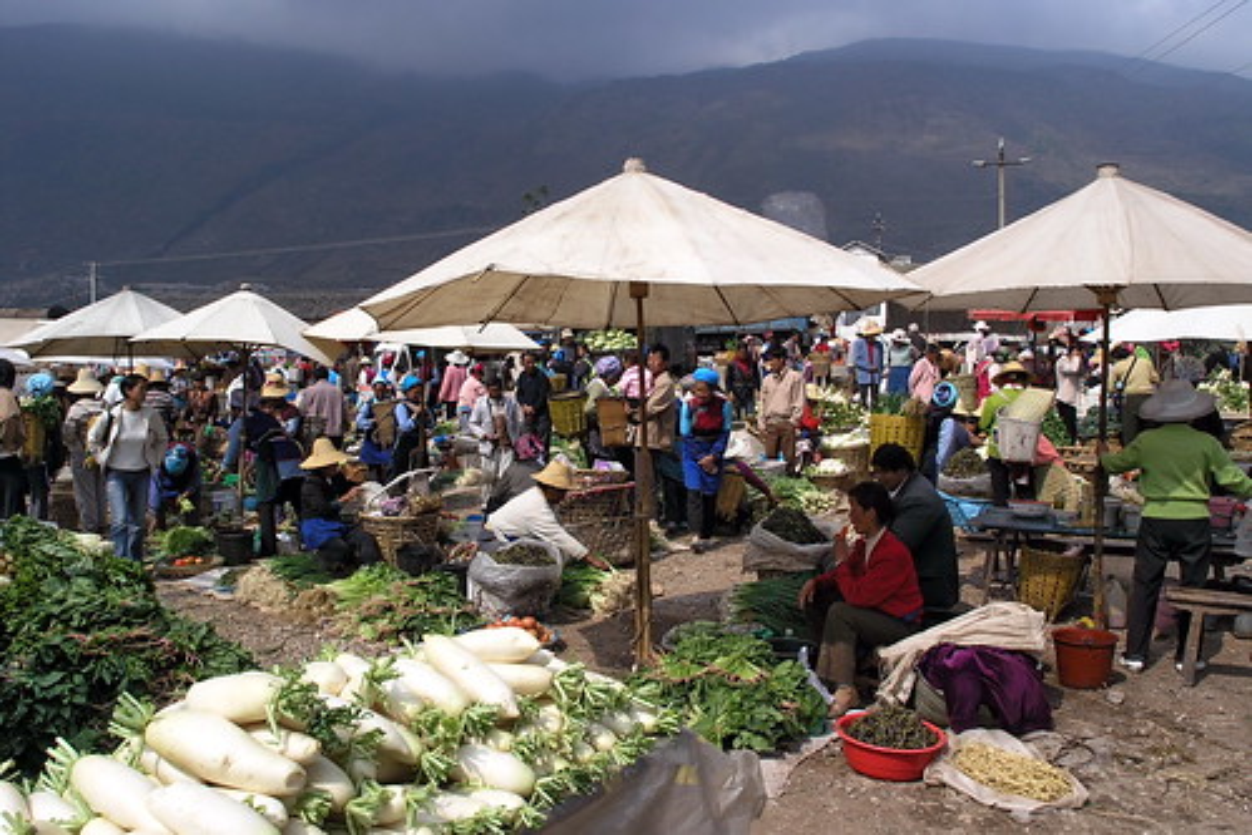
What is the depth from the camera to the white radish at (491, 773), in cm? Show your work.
Edges: (455, 759), (536, 779)
Actual span parallel to the image plane ~ 23.1 cm
Span in pixels = sqrt((536 - 455)**2 + (779 - 759)**2) = 83 px
Focal length ~ 1060 px
Depth = focal length * actual span / span in pixels = 1060 * 23.1 / 83 = 295.0 cm
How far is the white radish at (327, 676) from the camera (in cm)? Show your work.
Edges: (301, 677), (348, 677)
Actual span parallel to the image plane ~ 13.3 cm
Span in pixels = 348 - 301 = 47 px
Depth = focal length * actual span / span in pixels = 1060 * 13.3 / 47 = 300.0 cm
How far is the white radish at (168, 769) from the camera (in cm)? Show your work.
Edges: (143, 747), (198, 783)
Actual span parallel to the image plane ~ 16.4 cm
Span in pixels = sqrt((198 - 143)**2 + (783 - 747)**2) = 66 px
Depth = focal length * actual span / span in pixels = 1060 * 16.4 / 66 = 263.4 cm
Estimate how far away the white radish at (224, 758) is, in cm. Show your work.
Edges: (153, 719), (297, 794)
Actual span parallel to the image plane ~ 38.8 cm
Span in pixels = sqrt((297 - 153)**2 + (794 - 719)**2) = 162 px
Depth = focal length * actual span / span in pixels = 1060 * 38.8 / 162 = 253.9 cm
